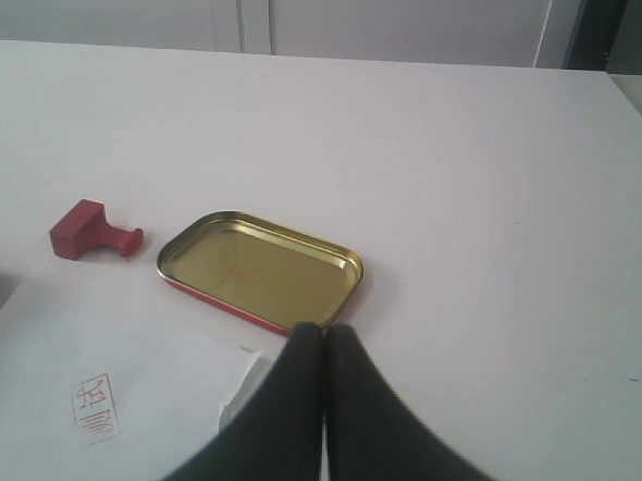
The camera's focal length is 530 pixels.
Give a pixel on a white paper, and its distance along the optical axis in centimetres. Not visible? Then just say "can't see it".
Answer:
105,401, 29.1 centimeters
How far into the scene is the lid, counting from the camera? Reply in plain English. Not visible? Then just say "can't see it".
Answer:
Relative to the camera, the lid sits at a depth of 36.9 centimeters.
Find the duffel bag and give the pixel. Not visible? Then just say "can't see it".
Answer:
can't see it
